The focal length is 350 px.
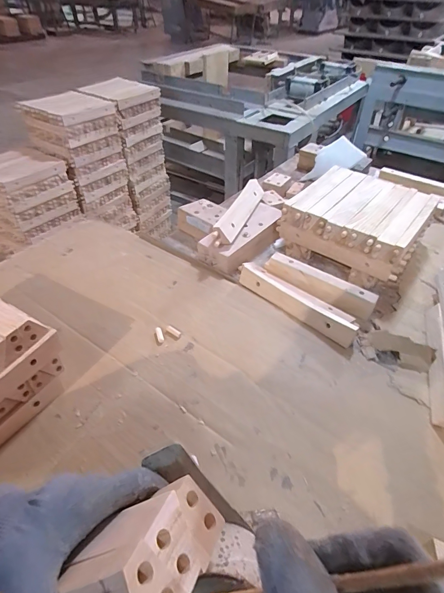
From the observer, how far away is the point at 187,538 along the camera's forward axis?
207mm

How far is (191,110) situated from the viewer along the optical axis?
1909 mm

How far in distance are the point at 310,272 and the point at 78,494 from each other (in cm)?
58.2

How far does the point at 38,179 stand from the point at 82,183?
17.5cm

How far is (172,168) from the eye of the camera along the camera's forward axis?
2345 mm

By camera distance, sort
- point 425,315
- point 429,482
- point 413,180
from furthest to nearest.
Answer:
1. point 413,180
2. point 425,315
3. point 429,482

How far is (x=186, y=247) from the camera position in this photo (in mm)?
843

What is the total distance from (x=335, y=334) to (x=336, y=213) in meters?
0.272

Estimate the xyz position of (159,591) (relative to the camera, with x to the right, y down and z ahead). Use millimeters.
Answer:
(-32, 150, 180)

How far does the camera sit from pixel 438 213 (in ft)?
3.122

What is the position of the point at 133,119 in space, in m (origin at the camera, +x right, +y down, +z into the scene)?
(-0.380, -0.756, 1.509)

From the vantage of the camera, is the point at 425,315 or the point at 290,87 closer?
the point at 425,315

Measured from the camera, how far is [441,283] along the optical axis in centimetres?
69.3

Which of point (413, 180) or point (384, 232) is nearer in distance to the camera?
point (384, 232)

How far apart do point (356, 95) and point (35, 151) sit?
191.7cm

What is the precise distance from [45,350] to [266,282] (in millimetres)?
409

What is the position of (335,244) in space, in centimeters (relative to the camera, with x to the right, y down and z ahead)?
(23.5, -10.7, 72.9)

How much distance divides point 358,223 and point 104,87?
1.398 metres

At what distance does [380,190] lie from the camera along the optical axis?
0.818 m

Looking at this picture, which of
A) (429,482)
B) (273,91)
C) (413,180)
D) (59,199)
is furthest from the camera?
(273,91)

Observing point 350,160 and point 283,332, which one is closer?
point 283,332

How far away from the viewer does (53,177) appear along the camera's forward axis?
136.7 centimetres

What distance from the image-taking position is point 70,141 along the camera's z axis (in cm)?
132.7
